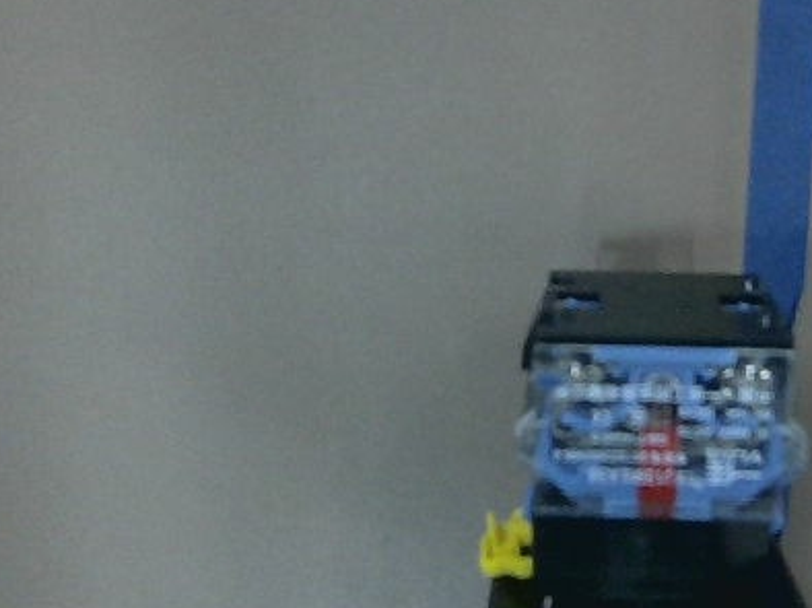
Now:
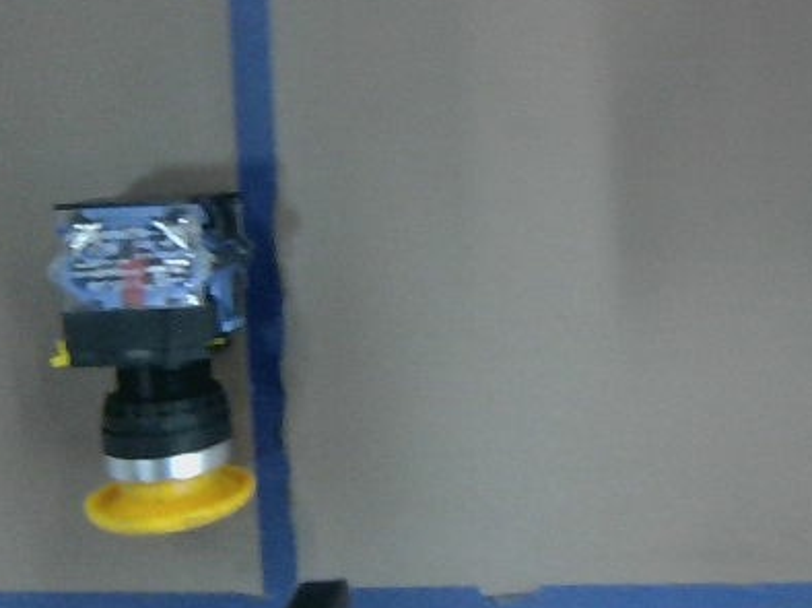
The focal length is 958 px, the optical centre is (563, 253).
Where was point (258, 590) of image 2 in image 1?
out of view
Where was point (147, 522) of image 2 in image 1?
out of view
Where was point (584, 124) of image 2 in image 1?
out of view
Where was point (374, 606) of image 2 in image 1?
out of view
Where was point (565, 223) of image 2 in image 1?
out of view
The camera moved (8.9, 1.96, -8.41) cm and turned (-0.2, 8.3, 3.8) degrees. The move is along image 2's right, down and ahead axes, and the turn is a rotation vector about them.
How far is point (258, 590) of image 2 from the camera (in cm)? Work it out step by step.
Same point in image 1: out of view, so can't triangulate
Depth by eye: about 26.2 cm
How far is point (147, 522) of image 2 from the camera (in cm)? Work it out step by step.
Same point in image 1: out of view, so can't triangulate
Depth by eye: about 22.9 cm
